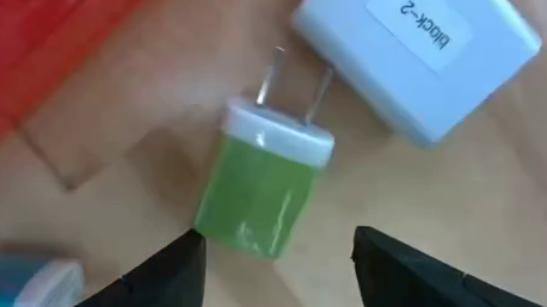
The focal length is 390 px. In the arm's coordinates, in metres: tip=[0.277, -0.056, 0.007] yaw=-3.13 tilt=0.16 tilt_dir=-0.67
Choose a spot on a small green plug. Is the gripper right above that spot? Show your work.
Small green plug: pixel (271, 185)
Going straight down, the gripper lands at: (290, 239)
Error right in the picture ≈ -0.006 m
Error up in the picture ≈ 0.018 m
Picture right, in the arm's axes = (cos(yaw), sin(yaw)) = (cos(-3.13), sin(-3.13)) = (-1.000, -0.012)
Picture up, in the arm's axes = (-sin(yaw), cos(yaw)) = (0.012, -1.000)
Move = error right × picture right + error up × picture up = -0.006 × (-1.000, -0.012) + 0.018 × (0.012, -1.000) = (0.006, -0.018) m
Target = tip + move = (0.277, -0.056) + (0.006, -0.018) = (0.283, -0.074) m
Length of the move = √(0.006² + (-0.018)²) = 0.019 m
Lined up (within 0.02 m)? 0.019 < 0.02, so yes
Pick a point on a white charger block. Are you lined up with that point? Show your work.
White charger block: pixel (415, 42)
Going straight down, the gripper lands at: (290, 239)
Error right in the picture ≈ 0.029 m
Error up in the picture ≈ 0.056 m
Picture right, in the arm's axes = (cos(yaw), sin(yaw)) = (cos(-3.13), sin(-3.13)) = (-1.000, -0.012)
Picture up, in the arm's axes = (-sin(yaw), cos(yaw)) = (0.012, -1.000)
Move = error right × picture right + error up × picture up = 0.029 × (-1.000, -0.012) + 0.056 × (0.012, -1.000) = (-0.028, -0.056) m
Target = tip + move = (0.277, -0.056) + (-0.028, -0.056) = (0.249, -0.112) m
Length of the move = √((-0.028)² + (-0.056)²) = 0.063 m
Lined up (within 0.02 m)? 0.063 ≥ 0.02, so no
